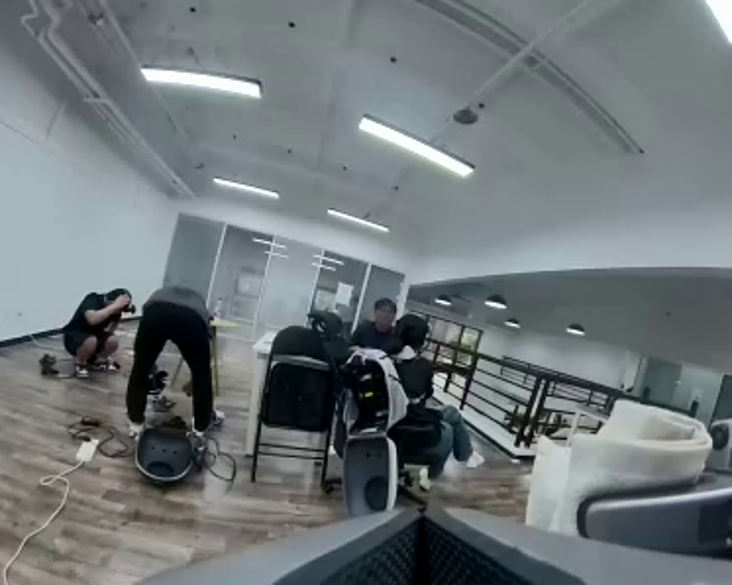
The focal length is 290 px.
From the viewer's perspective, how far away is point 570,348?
494.5 centimetres

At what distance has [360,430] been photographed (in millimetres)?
1318

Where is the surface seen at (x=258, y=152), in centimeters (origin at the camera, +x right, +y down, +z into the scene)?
(-207.7, -272.1, 565.8)

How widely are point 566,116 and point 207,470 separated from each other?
14.181 feet

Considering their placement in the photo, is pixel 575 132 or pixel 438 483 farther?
pixel 575 132

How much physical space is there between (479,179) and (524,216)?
3.662ft

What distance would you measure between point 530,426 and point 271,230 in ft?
18.723

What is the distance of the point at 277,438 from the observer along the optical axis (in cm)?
211.0

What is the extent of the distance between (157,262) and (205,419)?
4.641 meters

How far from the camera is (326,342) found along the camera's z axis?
156.0cm

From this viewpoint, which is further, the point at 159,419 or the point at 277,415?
the point at 159,419

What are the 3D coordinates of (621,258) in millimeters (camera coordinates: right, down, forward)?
(2300, -450, 2182)

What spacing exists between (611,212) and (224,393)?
442.7 centimetres

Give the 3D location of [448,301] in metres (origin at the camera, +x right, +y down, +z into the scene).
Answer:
(1.646, 0.143, 5.859)

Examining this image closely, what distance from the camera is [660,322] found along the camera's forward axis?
381.2 cm

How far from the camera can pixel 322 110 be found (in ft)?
13.378

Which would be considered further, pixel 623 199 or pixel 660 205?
pixel 623 199

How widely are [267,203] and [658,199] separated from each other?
618.1 cm

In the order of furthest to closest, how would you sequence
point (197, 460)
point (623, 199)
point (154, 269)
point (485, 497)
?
point (154, 269) > point (623, 199) > point (485, 497) > point (197, 460)

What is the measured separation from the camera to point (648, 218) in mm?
1999

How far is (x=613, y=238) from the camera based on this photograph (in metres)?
2.331

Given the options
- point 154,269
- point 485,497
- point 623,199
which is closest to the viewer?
point 485,497

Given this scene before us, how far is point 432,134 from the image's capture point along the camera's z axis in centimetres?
389.9
